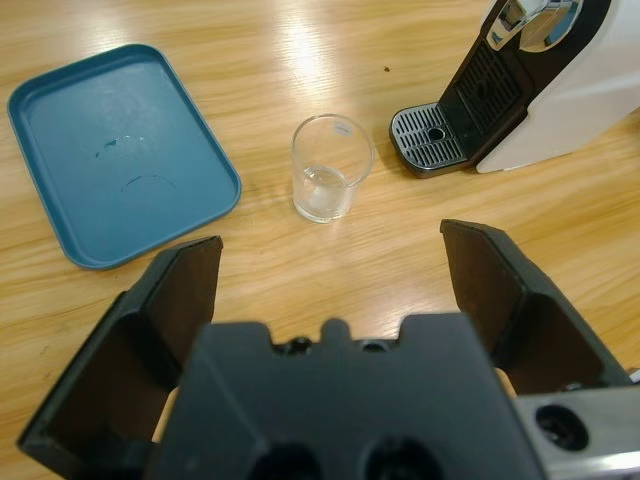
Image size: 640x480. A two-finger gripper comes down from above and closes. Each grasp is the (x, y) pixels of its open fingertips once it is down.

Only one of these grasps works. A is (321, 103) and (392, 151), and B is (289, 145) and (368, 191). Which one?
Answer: B

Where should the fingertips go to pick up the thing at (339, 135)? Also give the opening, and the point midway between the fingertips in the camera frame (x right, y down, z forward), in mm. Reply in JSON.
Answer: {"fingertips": [[283, 151], [375, 178]], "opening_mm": 90, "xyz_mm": [3, -88, 278]}

